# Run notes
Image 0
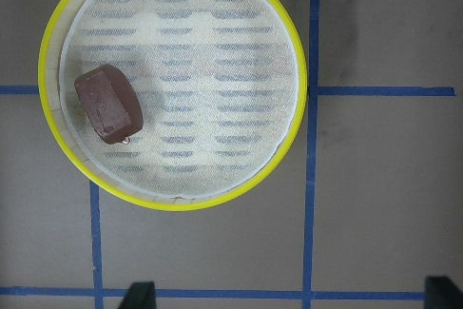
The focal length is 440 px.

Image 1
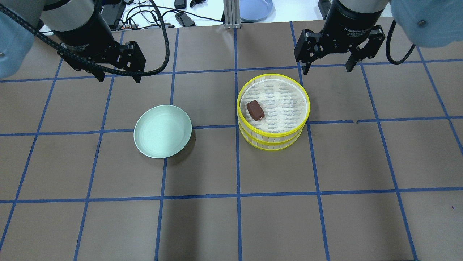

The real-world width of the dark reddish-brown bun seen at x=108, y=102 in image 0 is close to 4.5 centimeters.
